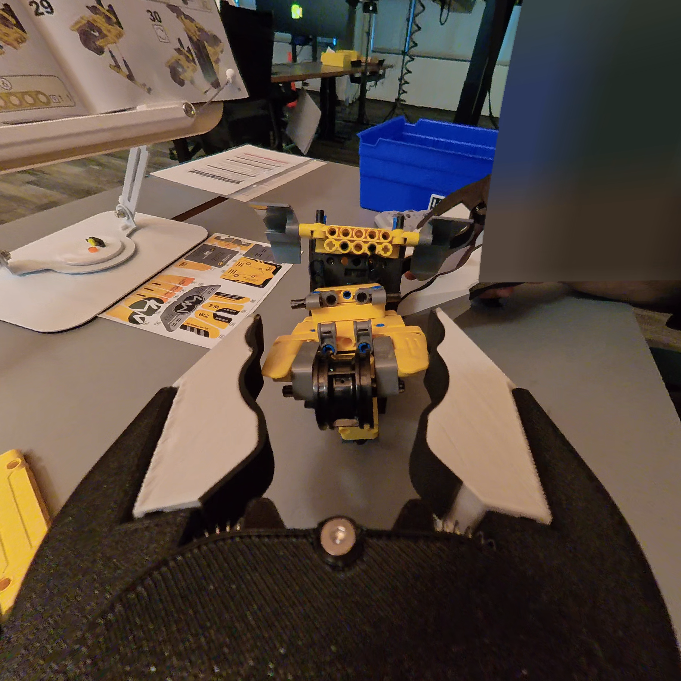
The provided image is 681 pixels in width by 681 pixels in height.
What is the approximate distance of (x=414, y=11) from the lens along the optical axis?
4.126 metres

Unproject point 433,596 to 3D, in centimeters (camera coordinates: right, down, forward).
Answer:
(1.4, 3.9, 4.4)

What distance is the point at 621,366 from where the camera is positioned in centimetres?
27.8

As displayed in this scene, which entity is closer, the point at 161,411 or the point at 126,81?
the point at 161,411

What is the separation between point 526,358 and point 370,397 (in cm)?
23.3

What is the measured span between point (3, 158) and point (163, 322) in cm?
14.2

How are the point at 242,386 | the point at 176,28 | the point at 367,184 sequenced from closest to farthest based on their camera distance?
the point at 242,386 < the point at 176,28 < the point at 367,184

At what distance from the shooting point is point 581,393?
0.253 metres

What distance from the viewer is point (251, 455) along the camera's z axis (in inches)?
2.74

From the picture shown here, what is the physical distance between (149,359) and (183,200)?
346 millimetres

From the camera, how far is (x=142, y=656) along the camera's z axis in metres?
0.039

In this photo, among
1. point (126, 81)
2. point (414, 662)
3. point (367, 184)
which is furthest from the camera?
point (367, 184)

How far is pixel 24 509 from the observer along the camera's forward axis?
6.38 inches

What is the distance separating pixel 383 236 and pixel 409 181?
12.78 inches

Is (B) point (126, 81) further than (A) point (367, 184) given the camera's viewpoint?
No

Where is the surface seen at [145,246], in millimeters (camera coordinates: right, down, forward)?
(-238, -114, 372)

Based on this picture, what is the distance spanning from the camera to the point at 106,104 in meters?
0.242

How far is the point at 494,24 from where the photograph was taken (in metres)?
1.194

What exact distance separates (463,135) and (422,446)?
64.5 centimetres

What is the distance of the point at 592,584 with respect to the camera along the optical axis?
0.049m

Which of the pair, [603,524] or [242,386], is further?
[242,386]

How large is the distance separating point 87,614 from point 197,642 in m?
0.020

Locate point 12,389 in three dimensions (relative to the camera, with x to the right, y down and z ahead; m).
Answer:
(-0.242, 0.037, 0.223)
